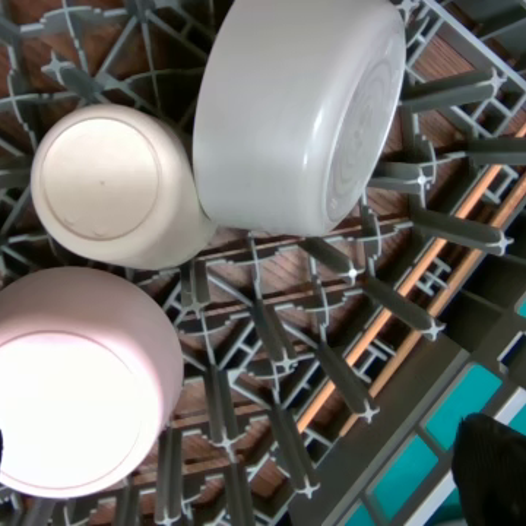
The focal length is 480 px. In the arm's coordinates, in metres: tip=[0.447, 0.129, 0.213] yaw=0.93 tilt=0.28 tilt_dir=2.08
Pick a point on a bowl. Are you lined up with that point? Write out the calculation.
Bowl: pixel (70, 364)
Spot straight below the gripper: (191, 256)
Gap right in the picture ~ -0.057 m
Gap up in the picture ~ -0.036 m
Picture right, in the arm's axes = (cos(yaw), sin(yaw)) = (cos(0.93), sin(0.93)) = (0.598, 0.802)
Picture up, in the arm's axes = (-sin(yaw), cos(yaw)) = (-0.802, 0.598)
Move = gap right * picture right + gap up * picture up = -0.057 * (0.598, 0.802) + (-0.036) * (-0.802, 0.598) = (-0.005, -0.067) m
Target = tip + move = (0.447, 0.129) + (-0.005, -0.067) = (0.442, 0.062) m
Length of the move = sqrt((-0.005)**2 + (-0.067)**2) = 0.067 m
Lined up (within 0.02 m)? 0.067 >= 0.02, so no
